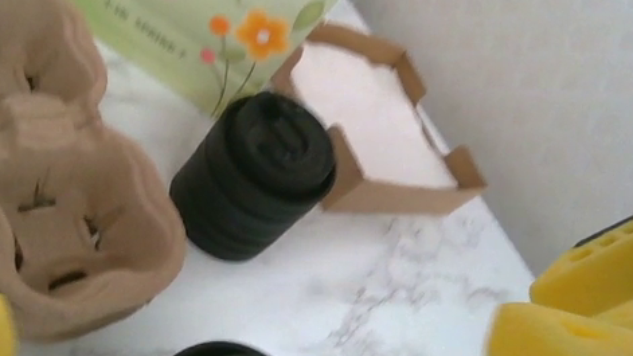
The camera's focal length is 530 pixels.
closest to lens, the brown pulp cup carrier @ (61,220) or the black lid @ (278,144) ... the brown pulp cup carrier
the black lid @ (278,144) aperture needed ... 0.078m
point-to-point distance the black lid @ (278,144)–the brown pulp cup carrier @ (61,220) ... 0.139m
